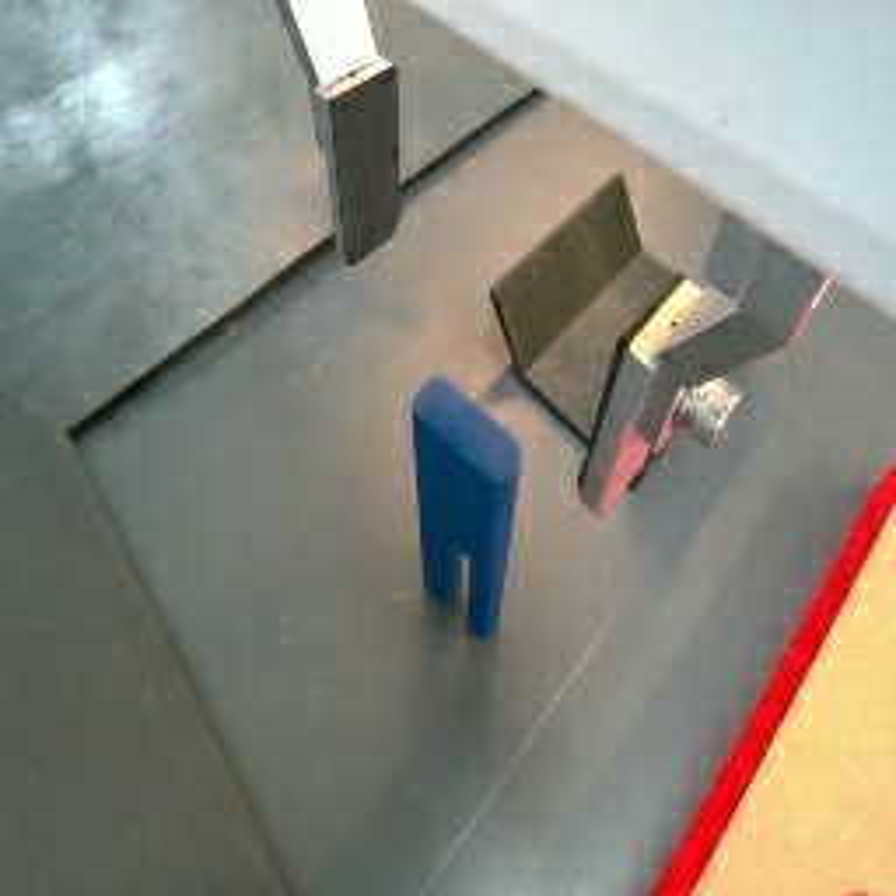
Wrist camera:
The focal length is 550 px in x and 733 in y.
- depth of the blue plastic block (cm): 17.6
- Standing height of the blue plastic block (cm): 10.1
